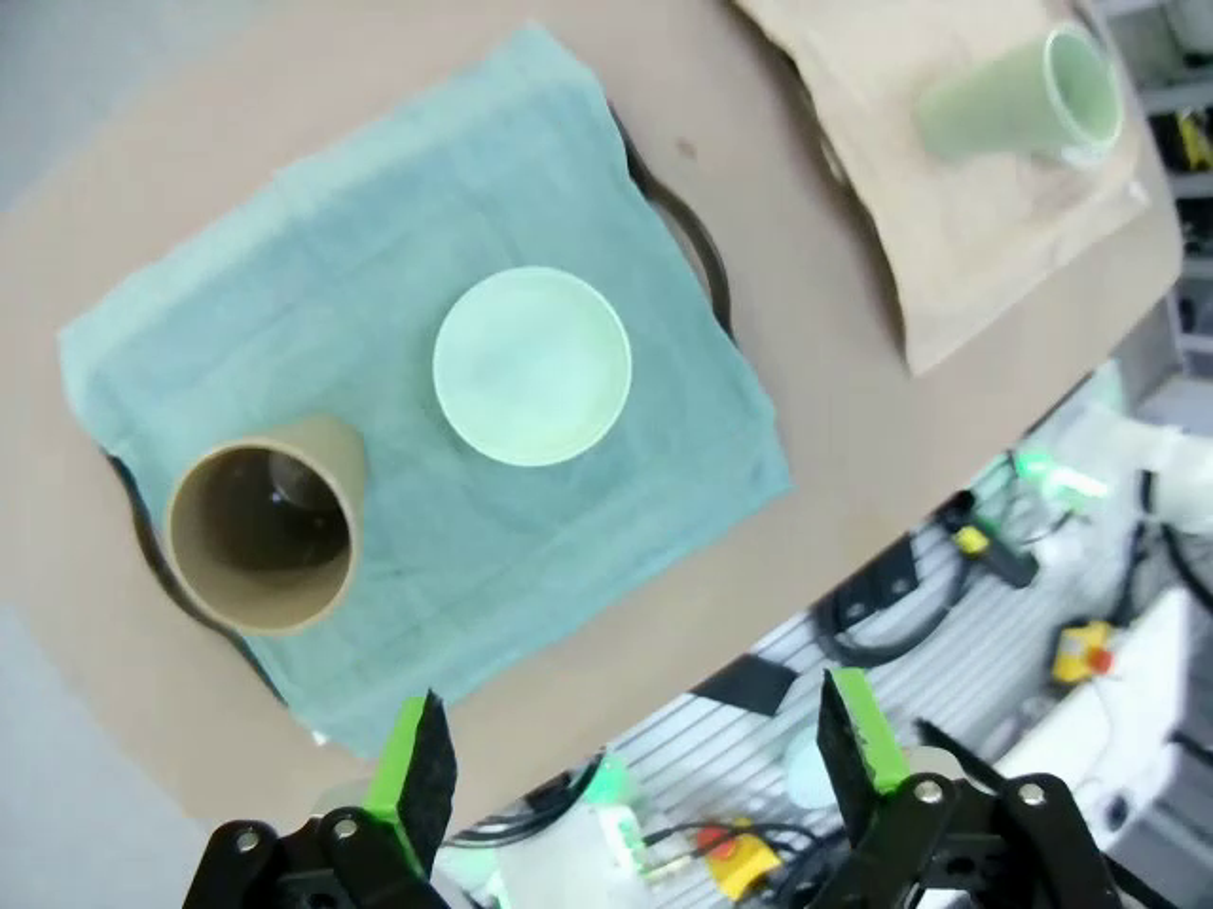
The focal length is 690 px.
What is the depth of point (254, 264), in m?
0.37
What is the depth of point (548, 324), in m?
0.39
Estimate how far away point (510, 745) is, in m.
0.50
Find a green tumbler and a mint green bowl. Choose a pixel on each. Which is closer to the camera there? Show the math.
Green tumbler: at (1047, 99), depth ≈ 31.7 cm
Mint green bowl: at (533, 351), depth ≈ 39.3 cm
Depths: 31.7 < 39.3
Closer to the camera: green tumbler
